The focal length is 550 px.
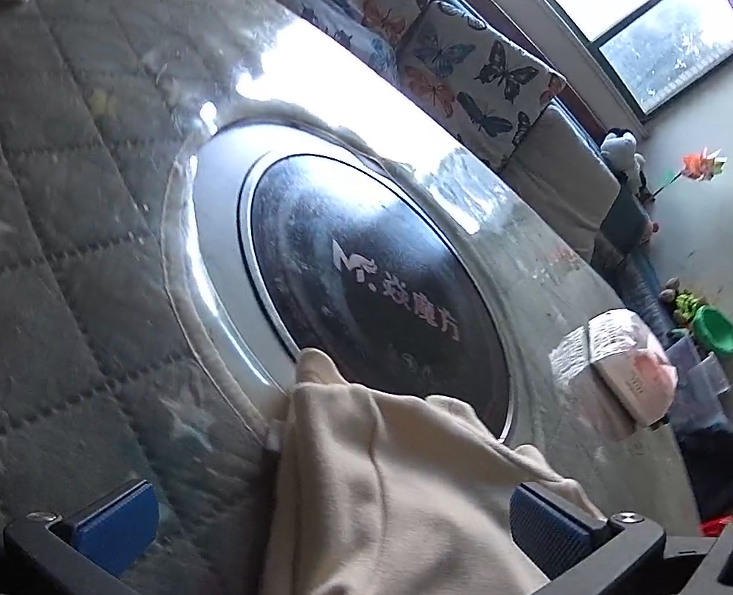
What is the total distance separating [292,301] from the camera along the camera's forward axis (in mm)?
273

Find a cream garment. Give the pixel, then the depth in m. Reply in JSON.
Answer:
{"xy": [392, 513], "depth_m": 0.201}

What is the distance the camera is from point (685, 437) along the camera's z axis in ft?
6.380

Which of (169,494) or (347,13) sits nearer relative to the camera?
(169,494)

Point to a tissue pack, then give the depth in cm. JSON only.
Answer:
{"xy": [620, 366], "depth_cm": 55.4}

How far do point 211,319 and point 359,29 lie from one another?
5.162ft

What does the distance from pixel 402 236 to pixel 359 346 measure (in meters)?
0.132

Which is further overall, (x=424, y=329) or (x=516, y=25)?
(x=516, y=25)

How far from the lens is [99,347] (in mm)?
177

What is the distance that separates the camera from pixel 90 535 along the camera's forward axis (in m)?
0.093

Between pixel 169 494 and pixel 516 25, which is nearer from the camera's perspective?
pixel 169 494

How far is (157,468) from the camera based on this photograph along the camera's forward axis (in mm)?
168

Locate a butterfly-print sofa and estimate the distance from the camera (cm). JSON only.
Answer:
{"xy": [407, 27], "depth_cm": 171.4}

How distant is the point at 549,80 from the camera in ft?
6.402

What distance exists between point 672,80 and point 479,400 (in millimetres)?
3434

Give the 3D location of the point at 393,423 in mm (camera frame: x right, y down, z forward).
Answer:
(12, 55, 236)

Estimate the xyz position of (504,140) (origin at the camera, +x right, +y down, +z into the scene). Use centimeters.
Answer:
(54.1, -62.2, 204.5)

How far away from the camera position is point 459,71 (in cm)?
184.4

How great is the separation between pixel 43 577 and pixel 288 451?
0.137 m

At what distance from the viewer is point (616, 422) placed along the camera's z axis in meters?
0.538
